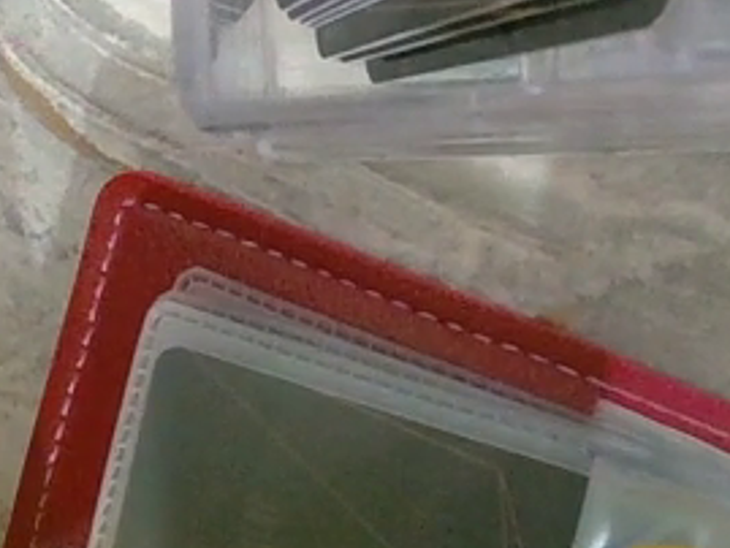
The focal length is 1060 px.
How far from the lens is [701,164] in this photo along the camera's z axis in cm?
10.1

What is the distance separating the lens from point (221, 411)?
4.54 inches

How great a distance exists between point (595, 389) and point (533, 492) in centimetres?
1.2

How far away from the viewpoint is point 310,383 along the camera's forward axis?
0.368ft

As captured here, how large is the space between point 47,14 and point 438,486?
7.0 cm

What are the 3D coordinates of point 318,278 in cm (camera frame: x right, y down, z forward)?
(-0.5, 0.0, 11.4)

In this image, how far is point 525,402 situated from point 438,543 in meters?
0.017

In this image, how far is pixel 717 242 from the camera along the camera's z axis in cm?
10.2

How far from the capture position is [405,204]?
11.1cm

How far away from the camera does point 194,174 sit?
0.391ft

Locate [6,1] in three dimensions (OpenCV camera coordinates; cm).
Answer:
(-4.3, -3.3, 12.5)

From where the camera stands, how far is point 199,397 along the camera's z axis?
11.6 centimetres

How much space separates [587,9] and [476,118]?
0.050 meters

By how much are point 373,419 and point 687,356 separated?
32 millimetres

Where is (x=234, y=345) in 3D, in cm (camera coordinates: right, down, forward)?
(-1.4, 0.8, 11.4)

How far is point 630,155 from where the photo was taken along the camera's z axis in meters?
0.103

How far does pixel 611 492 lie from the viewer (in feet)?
0.343
